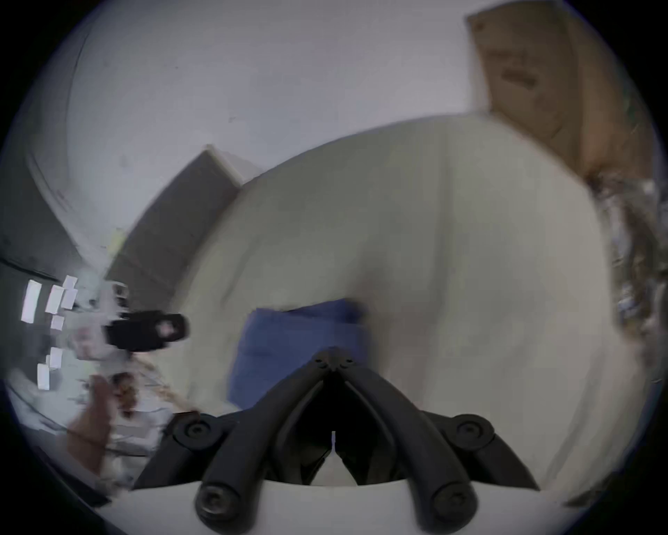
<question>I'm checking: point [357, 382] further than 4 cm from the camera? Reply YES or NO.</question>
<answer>YES.</answer>
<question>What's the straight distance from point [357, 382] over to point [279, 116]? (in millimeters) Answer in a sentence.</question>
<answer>Measured in 3D, the distance from point [357, 382] to point [279, 116] is 1138 mm.</answer>
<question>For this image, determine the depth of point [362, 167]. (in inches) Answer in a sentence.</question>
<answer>From the viewpoint of this photo, point [362, 167] is 21.8 in away.</answer>
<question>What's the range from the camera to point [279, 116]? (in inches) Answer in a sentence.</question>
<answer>Point [279, 116] sits 31.5 in from the camera.</answer>
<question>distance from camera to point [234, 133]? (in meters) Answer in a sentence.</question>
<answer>Point [234, 133] has a depth from the camera of 0.894 m.</answer>
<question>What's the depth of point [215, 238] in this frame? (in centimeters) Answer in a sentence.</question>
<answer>The depth of point [215, 238] is 81.6 cm.</answer>
